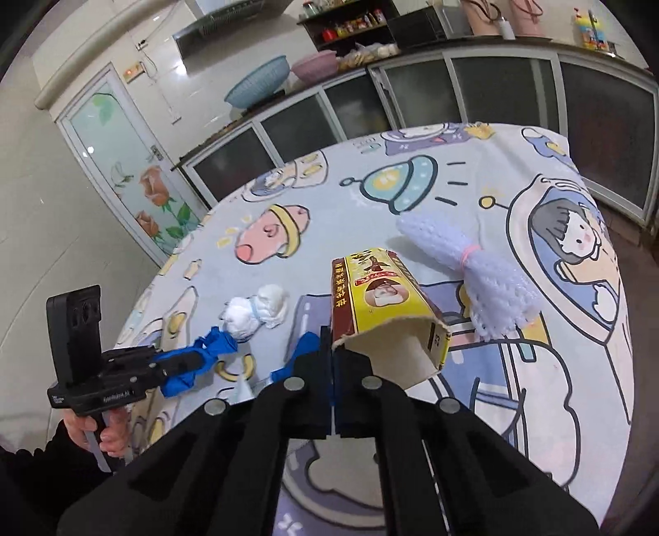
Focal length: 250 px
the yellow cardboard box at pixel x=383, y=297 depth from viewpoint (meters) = 0.12
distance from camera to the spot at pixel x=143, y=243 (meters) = 1.81
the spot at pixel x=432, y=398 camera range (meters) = 0.16
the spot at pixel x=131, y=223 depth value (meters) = 1.68
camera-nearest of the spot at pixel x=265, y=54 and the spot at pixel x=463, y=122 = spot at pixel x=463, y=122
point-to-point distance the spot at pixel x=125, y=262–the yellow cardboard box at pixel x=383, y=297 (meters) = 2.20
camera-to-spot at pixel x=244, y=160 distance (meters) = 1.38
